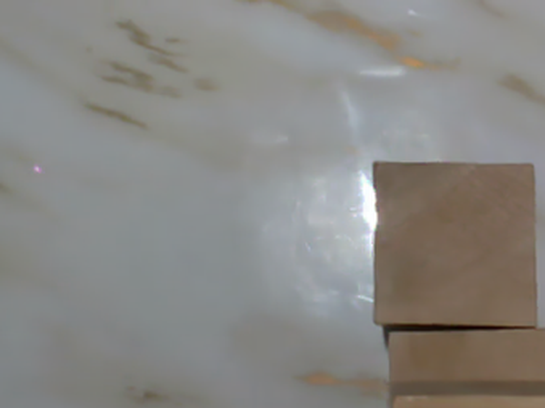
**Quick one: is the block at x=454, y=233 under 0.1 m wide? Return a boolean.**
True

